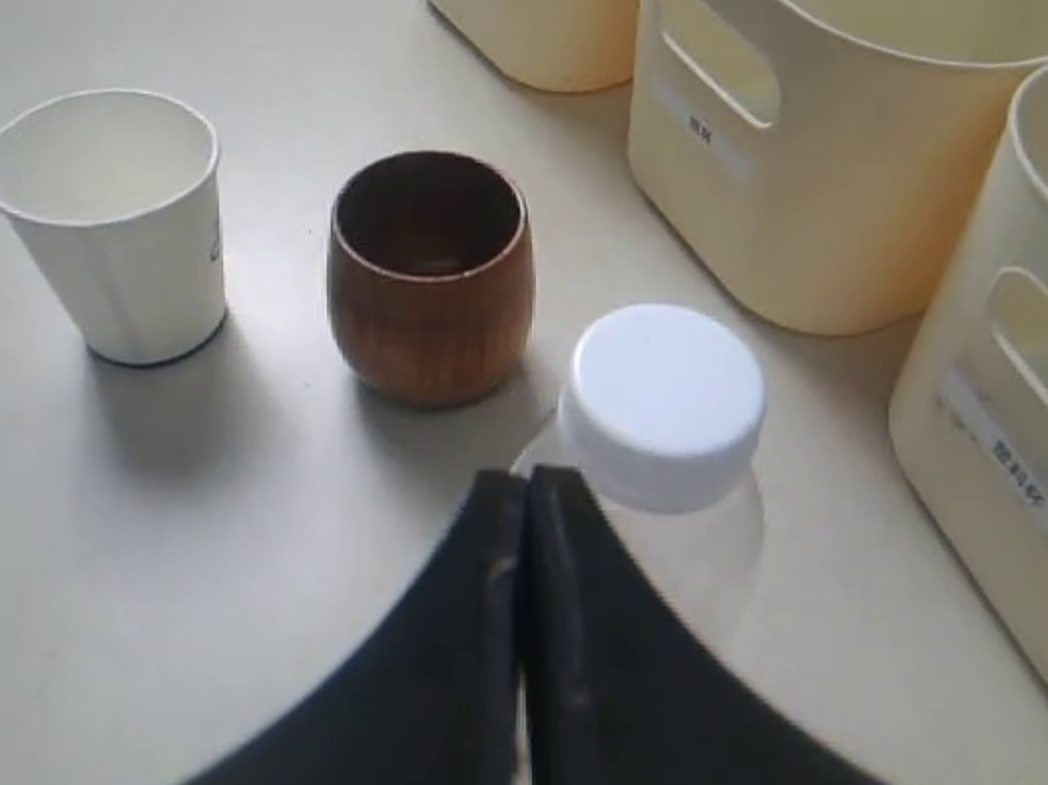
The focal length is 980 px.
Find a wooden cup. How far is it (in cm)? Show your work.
Location: (429, 228)
Edges: (431, 152), (431, 407)
Apparent size = 407 - 152 = 255 px
Physical size ≈ 9.1 cm
Distance from the camera = focal length · physical size / apparent size = 980 · 9.1 / 255 = 35.0 cm
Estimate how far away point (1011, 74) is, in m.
0.293
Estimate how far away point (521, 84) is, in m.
0.508
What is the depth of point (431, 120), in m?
0.484
